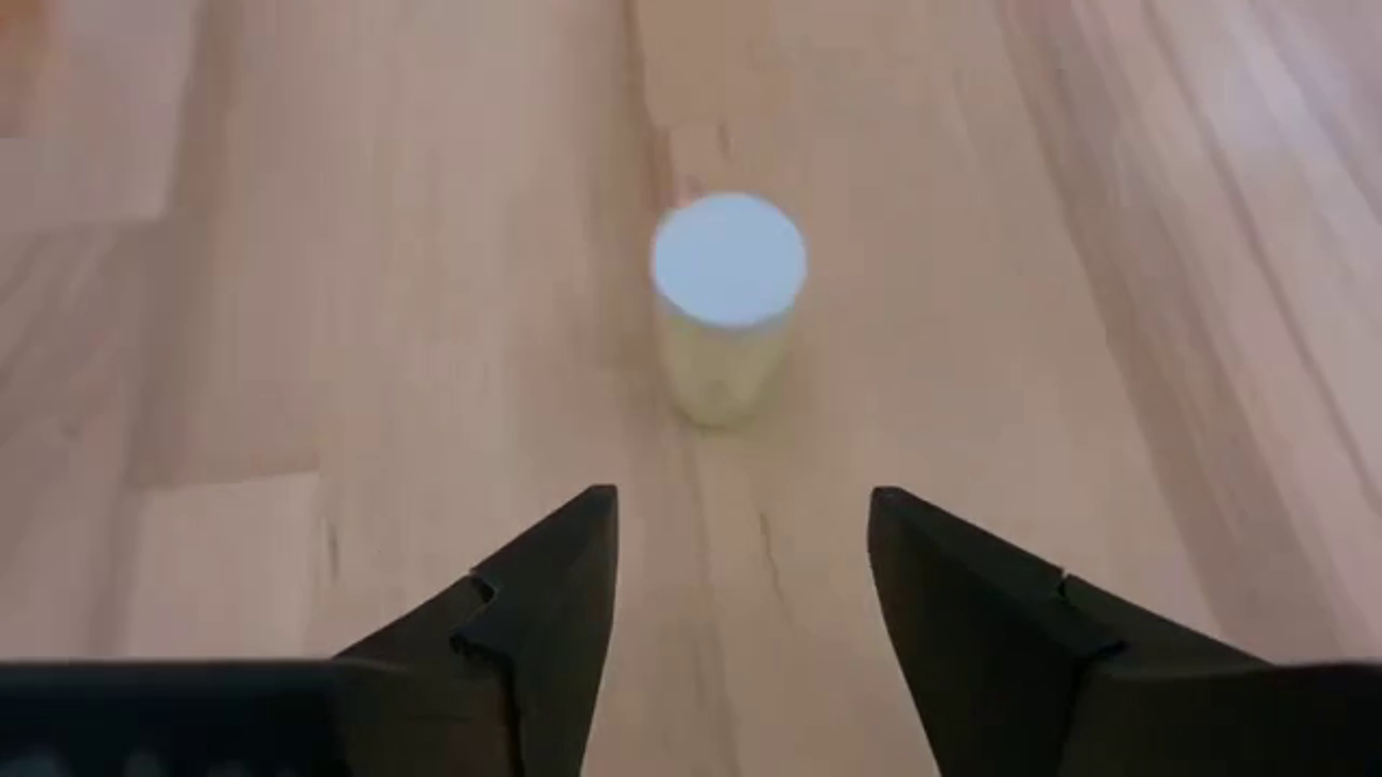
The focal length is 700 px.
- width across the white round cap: 2.8 centimetres
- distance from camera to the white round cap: 12.6 centimetres
